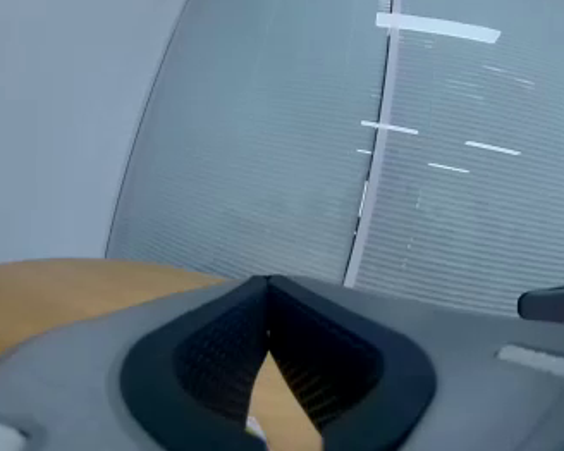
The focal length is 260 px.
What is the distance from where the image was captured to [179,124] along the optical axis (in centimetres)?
106.3

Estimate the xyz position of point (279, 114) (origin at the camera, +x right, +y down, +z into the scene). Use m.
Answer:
(-0.007, -0.432, 0.953)

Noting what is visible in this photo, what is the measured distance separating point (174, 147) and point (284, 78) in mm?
580

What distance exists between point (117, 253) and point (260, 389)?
3.411ft

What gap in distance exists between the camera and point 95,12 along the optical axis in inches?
31.67

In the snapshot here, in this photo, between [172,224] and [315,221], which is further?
[172,224]

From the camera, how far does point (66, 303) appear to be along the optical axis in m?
0.447

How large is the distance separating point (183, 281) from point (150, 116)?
839 millimetres

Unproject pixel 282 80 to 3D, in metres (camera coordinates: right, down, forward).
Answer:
(0.010, -0.587, 0.943)

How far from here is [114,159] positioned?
1132 mm

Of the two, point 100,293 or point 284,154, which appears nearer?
point 100,293

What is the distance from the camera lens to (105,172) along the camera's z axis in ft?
3.735

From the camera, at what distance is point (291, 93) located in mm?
938

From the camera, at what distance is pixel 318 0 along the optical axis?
88.5 cm

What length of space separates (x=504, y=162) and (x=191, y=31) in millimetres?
1534

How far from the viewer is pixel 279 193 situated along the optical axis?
96.4 centimetres

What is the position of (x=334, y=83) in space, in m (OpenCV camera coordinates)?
(0.214, -0.540, 0.896)

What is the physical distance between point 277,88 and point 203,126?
363mm

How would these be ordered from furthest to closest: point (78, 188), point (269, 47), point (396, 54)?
point (78, 188) → point (269, 47) → point (396, 54)

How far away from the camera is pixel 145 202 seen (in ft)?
3.652

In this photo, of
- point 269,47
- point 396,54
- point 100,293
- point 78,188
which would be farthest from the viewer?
point 78,188

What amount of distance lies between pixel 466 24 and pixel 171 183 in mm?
1464

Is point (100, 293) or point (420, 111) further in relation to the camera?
point (420, 111)
